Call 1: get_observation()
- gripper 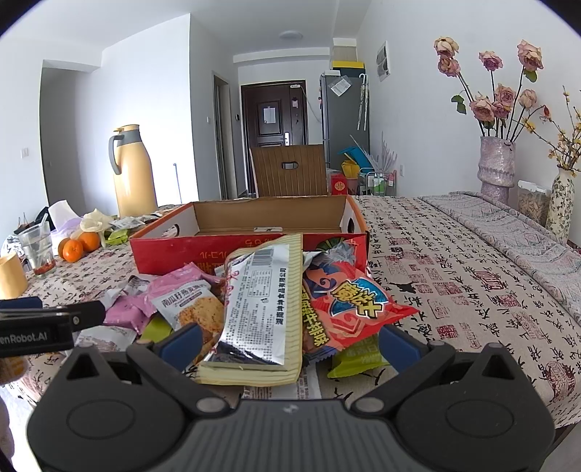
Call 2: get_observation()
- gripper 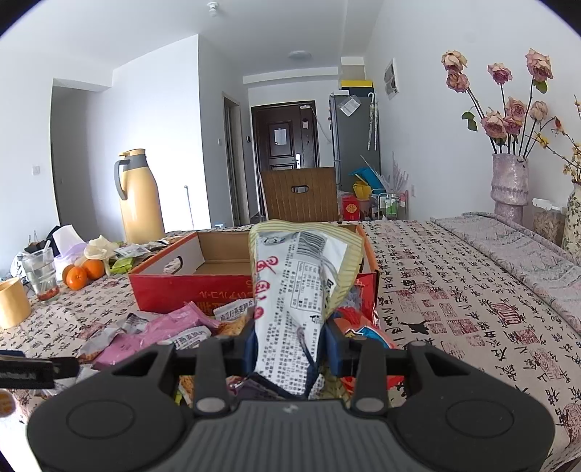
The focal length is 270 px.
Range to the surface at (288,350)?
About 104 mm
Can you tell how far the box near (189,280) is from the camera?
About 310 mm
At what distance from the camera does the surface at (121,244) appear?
About 660 mm
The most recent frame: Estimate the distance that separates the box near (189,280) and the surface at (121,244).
About 510 mm
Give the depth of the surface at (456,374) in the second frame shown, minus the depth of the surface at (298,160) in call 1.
-1288 mm
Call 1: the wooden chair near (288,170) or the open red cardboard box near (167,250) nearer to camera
The open red cardboard box
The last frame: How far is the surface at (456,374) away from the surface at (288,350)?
About 64 mm
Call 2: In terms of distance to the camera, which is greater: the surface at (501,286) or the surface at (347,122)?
The surface at (347,122)
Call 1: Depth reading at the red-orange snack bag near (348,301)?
About 220 mm
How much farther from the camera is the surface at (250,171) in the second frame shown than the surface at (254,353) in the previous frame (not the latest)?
4259 mm
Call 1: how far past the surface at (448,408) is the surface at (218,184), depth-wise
About 3497 mm
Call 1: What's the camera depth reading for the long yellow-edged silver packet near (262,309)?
About 219 mm
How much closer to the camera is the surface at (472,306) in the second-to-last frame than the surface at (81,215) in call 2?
2771 mm
